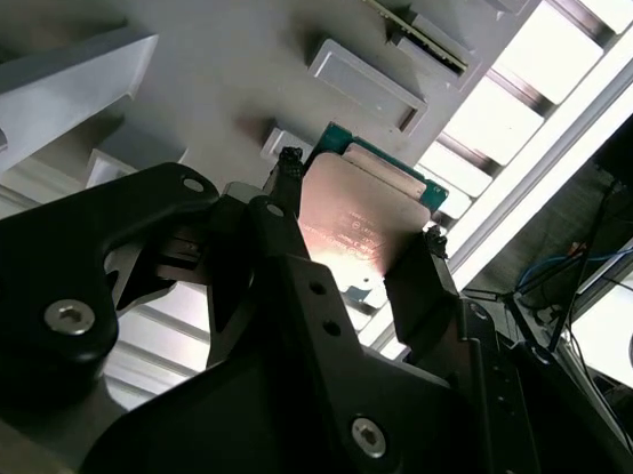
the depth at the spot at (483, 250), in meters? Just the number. 0.278
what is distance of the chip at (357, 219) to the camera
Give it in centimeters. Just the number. 14.5
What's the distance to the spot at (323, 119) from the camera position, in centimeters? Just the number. 23.1
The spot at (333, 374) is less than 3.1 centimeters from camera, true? No
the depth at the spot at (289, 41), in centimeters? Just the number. 21.3
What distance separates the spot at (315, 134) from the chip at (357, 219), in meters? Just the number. 0.103
